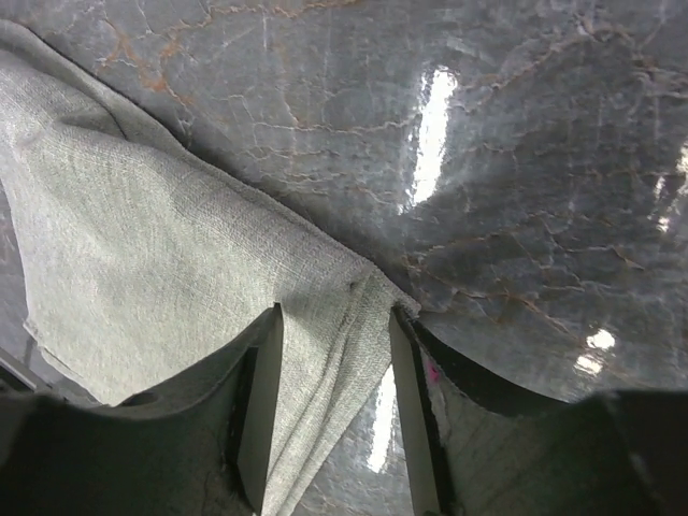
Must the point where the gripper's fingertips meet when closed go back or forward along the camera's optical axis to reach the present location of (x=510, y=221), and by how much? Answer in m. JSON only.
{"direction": "back", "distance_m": 0.029}

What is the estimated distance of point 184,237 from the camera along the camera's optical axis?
0.17 m

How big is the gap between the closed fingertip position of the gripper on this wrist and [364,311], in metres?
0.01

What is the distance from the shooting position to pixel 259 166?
16.1 cm

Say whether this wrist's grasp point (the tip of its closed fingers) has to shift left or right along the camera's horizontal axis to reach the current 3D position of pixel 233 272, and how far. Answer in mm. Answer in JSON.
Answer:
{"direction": "left", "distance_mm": 41}

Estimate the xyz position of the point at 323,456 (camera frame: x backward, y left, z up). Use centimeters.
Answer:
(-20.5, 0.9, -9.7)

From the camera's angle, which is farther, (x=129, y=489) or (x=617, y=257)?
(x=617, y=257)

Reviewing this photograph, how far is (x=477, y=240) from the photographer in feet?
0.42

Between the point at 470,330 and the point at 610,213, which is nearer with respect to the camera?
the point at 610,213

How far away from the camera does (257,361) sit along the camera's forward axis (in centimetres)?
10.2

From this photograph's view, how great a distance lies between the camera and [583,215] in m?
0.11

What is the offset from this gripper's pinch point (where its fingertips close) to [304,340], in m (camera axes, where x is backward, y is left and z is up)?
(-0.013, 0.012, -0.011)

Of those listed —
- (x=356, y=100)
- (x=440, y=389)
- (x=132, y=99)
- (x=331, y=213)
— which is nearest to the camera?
(x=440, y=389)

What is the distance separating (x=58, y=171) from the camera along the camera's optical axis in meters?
0.19

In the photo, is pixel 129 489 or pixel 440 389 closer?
pixel 129 489

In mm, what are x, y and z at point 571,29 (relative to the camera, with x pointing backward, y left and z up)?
(-96, -53, 53)

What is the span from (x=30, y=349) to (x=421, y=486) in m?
0.43

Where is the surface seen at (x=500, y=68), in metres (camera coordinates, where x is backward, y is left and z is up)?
(-0.107, -0.041, 0.049)

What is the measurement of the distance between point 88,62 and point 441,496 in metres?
0.22

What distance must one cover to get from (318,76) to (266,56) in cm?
2.2

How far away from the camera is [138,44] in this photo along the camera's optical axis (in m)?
0.17

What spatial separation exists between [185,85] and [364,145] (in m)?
0.08

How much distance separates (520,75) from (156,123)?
0.476 ft

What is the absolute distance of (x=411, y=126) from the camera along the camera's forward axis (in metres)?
0.12

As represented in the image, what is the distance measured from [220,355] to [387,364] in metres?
0.08

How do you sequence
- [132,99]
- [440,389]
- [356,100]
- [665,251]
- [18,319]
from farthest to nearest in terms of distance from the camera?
[18,319] → [132,99] → [356,100] → [665,251] → [440,389]

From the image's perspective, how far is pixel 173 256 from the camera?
18.5 cm
